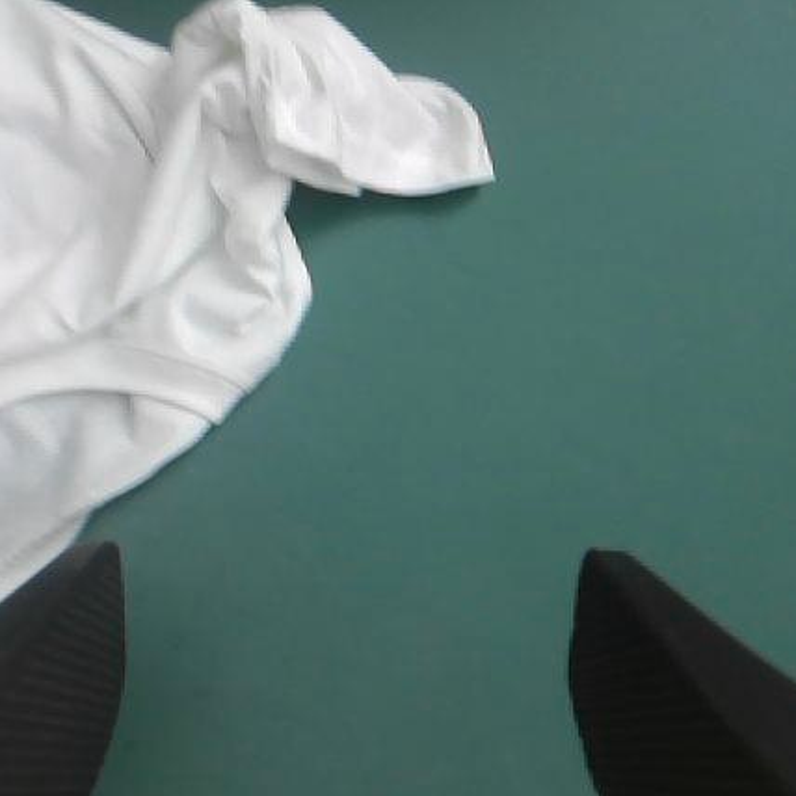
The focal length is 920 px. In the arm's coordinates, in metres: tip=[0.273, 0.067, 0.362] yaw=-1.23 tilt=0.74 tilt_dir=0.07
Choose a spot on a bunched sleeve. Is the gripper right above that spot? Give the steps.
Bunched sleeve: pixel (326, 114)
Going straight down, the gripper lands at: (174, 670)
Gap right in the picture ≈ 0.045 m
Gap up in the picture ≈ 0.234 m
Picture right, in the arm's axes = (cos(yaw), sin(yaw)) = (cos(-1.23), sin(-1.23)) = (0.334, -0.942)
Picture up, in the arm's axes = (-sin(yaw), cos(yaw)) = (0.942, 0.334)
Move = gap right · picture right + gap up · picture up = 0.045 · (0.334, -0.942) + 0.234 · (0.942, 0.334) = (0.235, 0.036) m
Target = tip + move = (0.273, 0.067) + (0.235, 0.036) = (0.508, 0.103) m
Length of the move = √(0.235² + 0.036²) = 0.238 m
Lined up (within 0.02 m)? 0.238 ≥ 0.02, so no
